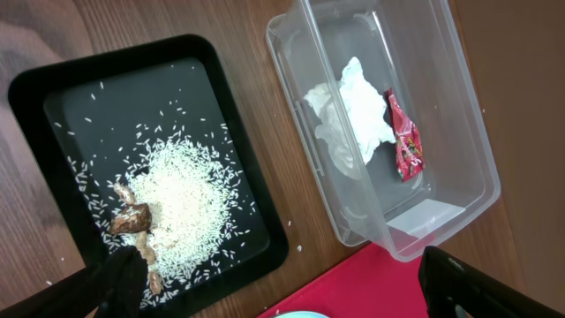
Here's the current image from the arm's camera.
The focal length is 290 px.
Operator: What distance lies between the black tray seen at (161, 71) and the tips of the gripper?
(1) 64 mm
(2) 294 mm
(3) 137 mm
Robot: 2
